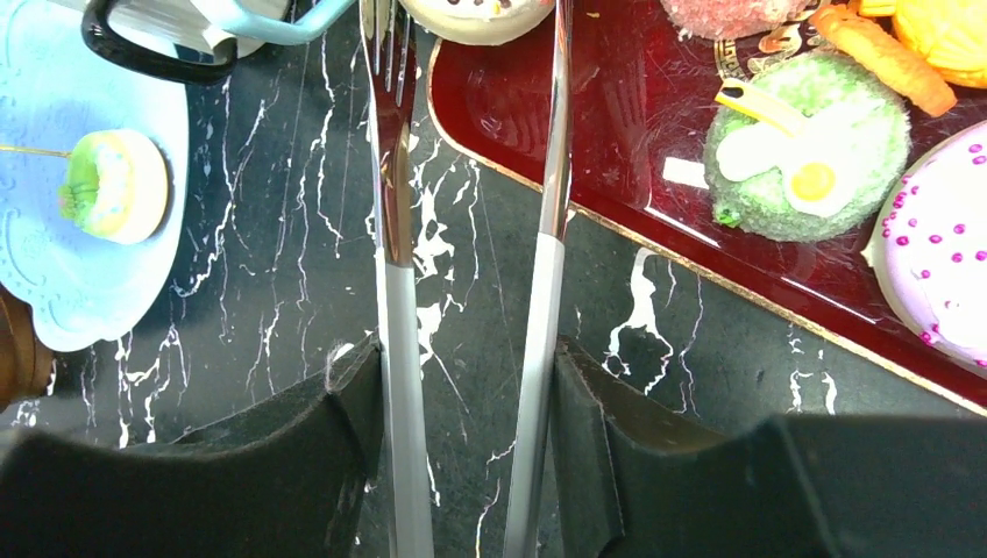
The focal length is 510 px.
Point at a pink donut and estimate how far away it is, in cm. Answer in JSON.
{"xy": [927, 249], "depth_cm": 12.6}
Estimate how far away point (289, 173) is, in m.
0.269
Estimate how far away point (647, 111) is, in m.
0.181
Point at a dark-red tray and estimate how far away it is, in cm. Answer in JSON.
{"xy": [648, 74], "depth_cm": 18.0}
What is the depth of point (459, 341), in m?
0.228
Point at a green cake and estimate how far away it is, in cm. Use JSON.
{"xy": [854, 138], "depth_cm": 12.9}
